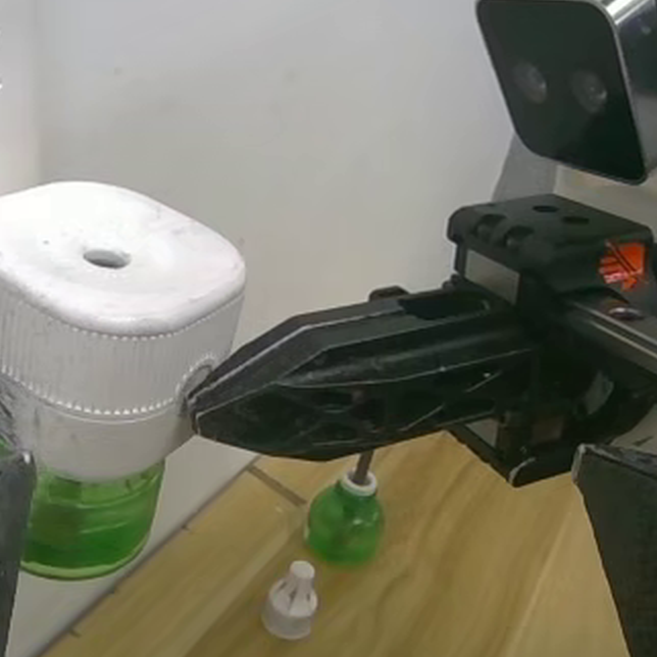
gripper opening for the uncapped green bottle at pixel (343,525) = 1.6 in
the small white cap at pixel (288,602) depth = 15.5 in
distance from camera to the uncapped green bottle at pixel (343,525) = 17.0 in
